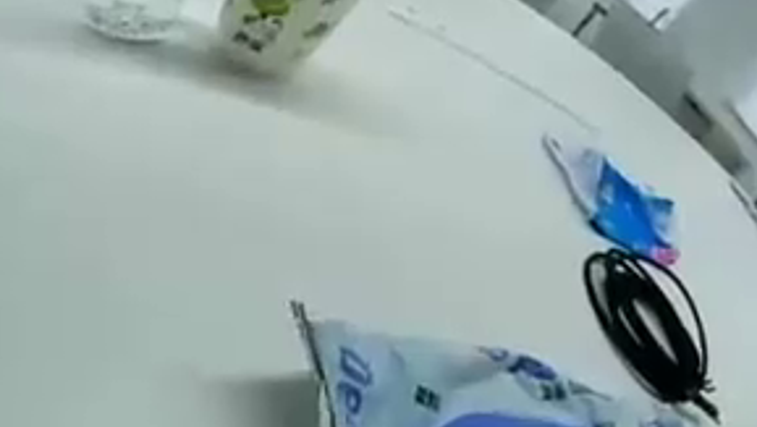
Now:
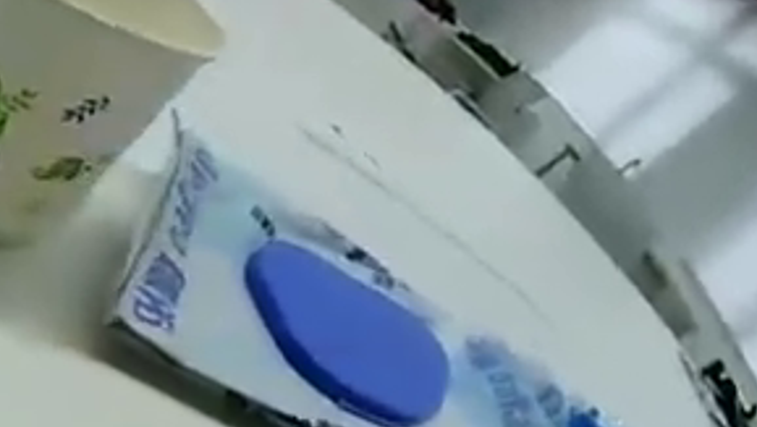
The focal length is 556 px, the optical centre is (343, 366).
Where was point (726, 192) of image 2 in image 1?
[756, 33]
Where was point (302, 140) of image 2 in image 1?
[393, 19]
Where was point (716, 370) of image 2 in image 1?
out of view
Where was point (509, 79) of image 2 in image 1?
out of view
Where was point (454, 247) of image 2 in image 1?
[514, 82]
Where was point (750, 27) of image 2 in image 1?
out of view
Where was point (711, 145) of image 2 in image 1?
out of view
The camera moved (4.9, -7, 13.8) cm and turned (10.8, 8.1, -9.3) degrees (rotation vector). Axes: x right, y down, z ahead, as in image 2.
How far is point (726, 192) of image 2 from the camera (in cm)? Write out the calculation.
Match in image 1: (756, 33)
Lens distortion: too large to triangulate
Depth by eye ≈ 246.2 cm
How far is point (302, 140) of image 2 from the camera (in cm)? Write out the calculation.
Match in image 1: (393, 19)
Lens distortion: too large to triangulate
Depth by eye ≈ 33.4 cm
